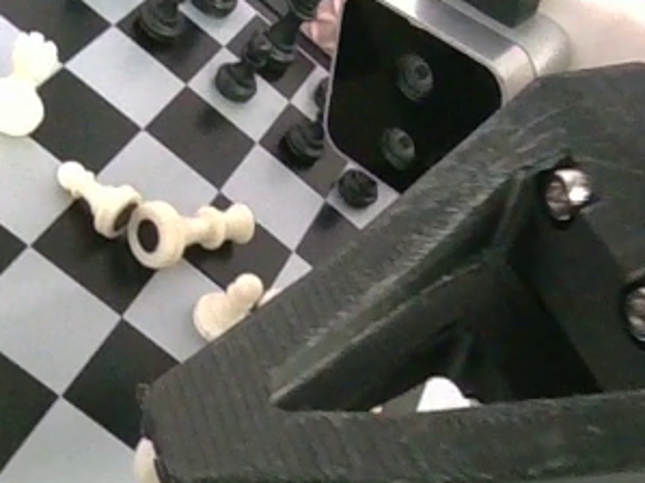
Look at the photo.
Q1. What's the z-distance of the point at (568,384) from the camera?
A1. About 132mm.

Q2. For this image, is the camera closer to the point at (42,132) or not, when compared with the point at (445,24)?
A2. Nope

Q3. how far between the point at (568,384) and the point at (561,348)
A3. roughly 6mm

